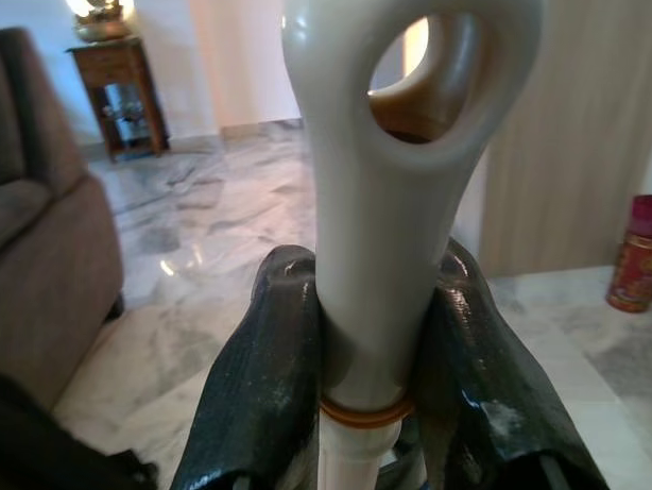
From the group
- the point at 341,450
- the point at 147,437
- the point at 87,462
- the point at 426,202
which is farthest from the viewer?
the point at 147,437

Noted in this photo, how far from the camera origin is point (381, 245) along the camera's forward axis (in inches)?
2.54

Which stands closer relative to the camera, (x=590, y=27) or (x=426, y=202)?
(x=426, y=202)

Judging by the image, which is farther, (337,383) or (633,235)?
(633,235)

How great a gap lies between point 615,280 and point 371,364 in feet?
4.333

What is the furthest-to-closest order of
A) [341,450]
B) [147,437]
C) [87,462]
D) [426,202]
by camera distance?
[147,437] > [87,462] > [341,450] > [426,202]

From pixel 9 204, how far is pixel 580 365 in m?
1.310

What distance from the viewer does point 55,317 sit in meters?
0.959

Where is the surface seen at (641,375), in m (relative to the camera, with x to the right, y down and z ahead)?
(0.720, 0.298, 0.980)

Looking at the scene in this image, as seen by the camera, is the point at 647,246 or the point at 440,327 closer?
the point at 440,327

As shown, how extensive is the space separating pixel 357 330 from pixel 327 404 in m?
0.020

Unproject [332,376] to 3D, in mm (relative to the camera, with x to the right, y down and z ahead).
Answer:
(1, 23, 77)

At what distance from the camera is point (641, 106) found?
1057mm

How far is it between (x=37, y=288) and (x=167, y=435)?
0.424 metres

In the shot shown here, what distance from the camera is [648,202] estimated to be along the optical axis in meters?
1.025

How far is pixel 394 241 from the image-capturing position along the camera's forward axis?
2.50 inches

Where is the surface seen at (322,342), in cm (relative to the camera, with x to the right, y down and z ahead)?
(-0.1, 1.6, 7.2)

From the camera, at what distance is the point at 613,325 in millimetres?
1112

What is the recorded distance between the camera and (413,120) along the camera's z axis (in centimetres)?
6.2

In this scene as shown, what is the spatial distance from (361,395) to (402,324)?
17 millimetres

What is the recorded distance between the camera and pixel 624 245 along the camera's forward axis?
3.591 ft

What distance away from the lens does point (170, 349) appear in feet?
3.979
